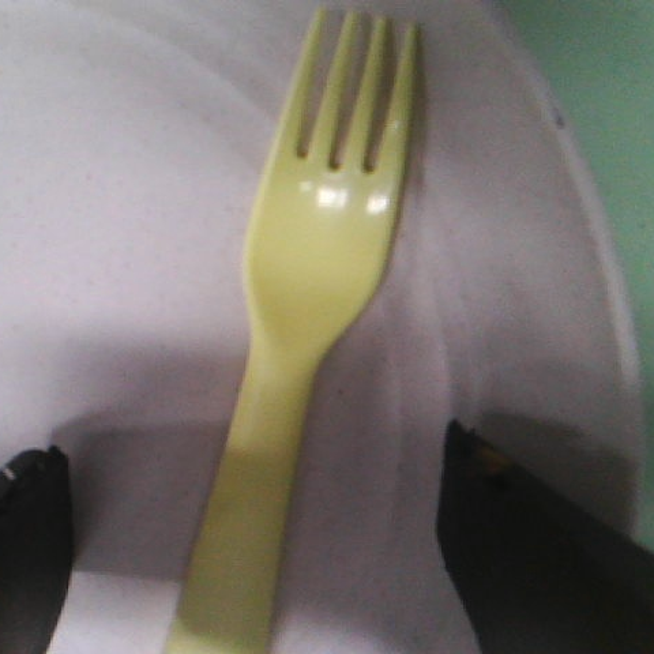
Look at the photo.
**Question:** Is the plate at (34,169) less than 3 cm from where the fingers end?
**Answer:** no

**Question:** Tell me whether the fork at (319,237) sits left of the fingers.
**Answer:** no

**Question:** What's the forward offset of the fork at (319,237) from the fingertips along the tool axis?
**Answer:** 0.6 in

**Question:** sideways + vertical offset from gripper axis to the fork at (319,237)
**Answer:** 0.4 in right, then 1.7 in up

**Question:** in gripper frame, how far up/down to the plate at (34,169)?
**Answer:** 2.0 in up

